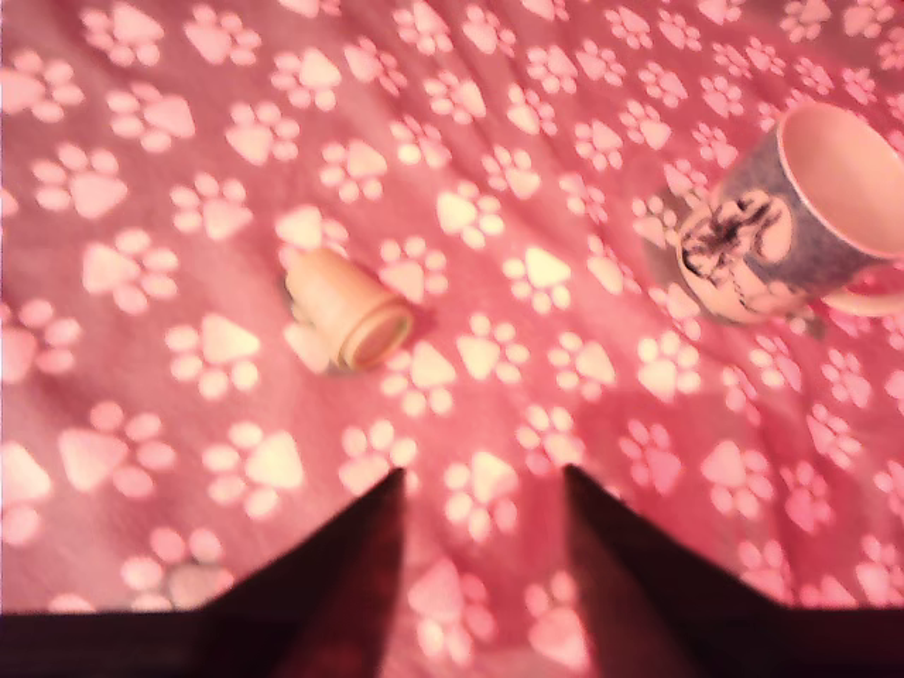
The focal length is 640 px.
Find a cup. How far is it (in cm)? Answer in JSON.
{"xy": [794, 212], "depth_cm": 26.9}
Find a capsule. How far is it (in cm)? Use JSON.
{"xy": [342, 310], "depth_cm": 23.0}
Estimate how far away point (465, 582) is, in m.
0.23
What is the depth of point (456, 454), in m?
0.25
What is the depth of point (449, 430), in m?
0.26
